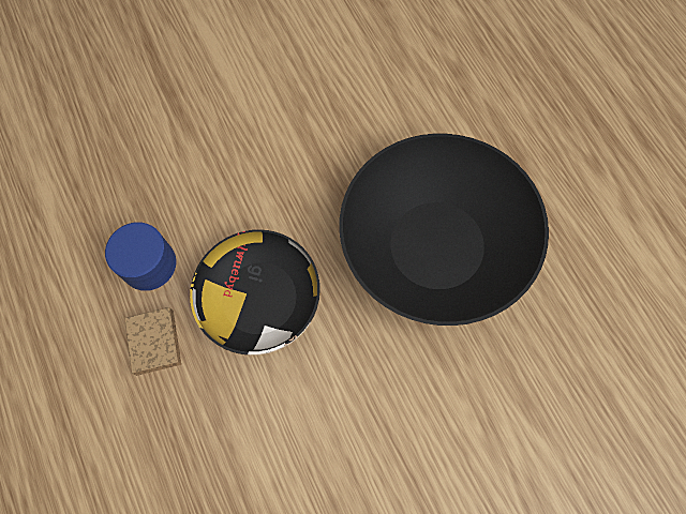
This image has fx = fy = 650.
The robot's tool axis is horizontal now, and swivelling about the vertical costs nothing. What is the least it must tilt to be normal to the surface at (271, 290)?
90 deg
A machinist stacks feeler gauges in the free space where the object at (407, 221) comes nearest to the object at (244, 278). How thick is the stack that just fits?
3.1 cm
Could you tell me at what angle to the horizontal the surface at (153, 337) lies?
0 deg
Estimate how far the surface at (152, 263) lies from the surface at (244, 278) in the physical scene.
8.2 cm
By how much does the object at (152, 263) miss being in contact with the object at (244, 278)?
2.9 cm
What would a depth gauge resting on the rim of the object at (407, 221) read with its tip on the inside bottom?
4.9 cm
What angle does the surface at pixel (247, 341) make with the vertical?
58 deg
